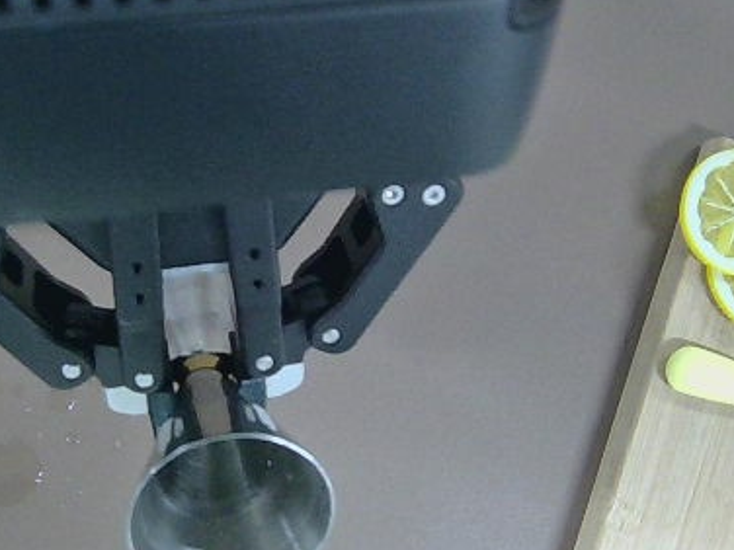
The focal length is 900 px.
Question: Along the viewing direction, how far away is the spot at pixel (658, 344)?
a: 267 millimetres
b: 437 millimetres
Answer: b: 437 millimetres

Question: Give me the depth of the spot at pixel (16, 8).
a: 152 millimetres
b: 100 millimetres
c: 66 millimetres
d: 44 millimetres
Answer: b: 100 millimetres

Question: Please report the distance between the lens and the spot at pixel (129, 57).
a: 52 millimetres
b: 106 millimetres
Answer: b: 106 millimetres

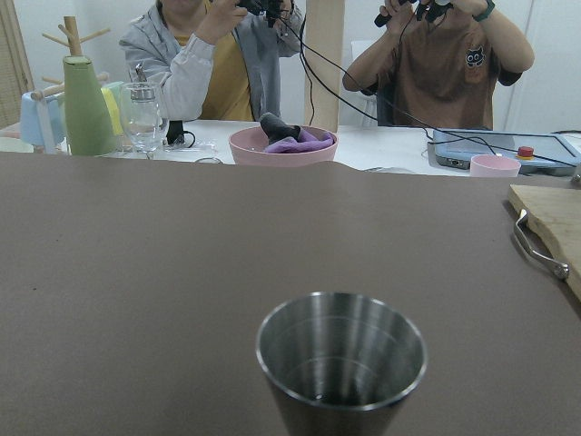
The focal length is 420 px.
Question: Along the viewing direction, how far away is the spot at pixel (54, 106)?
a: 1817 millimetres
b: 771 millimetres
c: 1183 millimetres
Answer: b: 771 millimetres

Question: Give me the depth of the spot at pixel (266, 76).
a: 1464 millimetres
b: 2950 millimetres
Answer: a: 1464 millimetres

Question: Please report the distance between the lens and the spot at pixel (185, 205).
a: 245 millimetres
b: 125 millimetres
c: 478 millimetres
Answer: c: 478 millimetres

